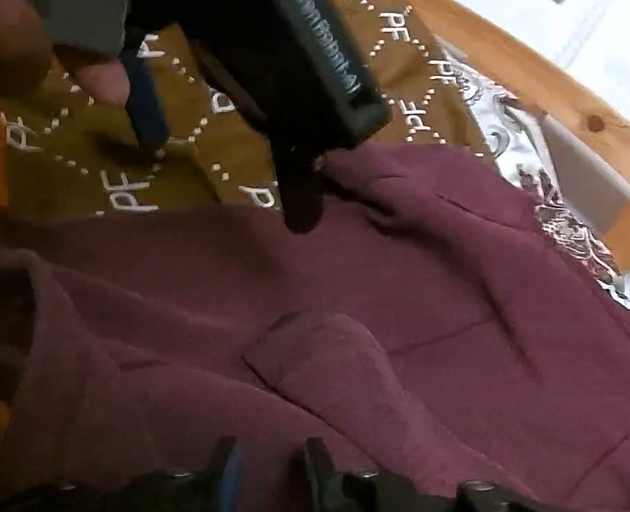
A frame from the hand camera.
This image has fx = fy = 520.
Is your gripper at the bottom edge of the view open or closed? The gripper is open, with a gap between its two dark fingertips.
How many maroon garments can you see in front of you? I can see one maroon garment.
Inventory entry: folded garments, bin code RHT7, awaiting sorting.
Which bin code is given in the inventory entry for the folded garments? The bin code given is RHT7.
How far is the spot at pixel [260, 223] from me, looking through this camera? Estimated at 30.3 centimeters.
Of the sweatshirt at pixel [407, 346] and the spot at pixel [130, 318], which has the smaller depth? The spot at pixel [130, 318] is the nearer one.
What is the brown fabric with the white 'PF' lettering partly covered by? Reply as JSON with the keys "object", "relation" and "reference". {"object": "brown fabric with white PF lettering", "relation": "under", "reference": "maroon garment"}
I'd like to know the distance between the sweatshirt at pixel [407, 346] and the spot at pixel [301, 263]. Looks like 7.5 centimeters.
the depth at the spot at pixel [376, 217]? About 35.9 centimeters from the camera.
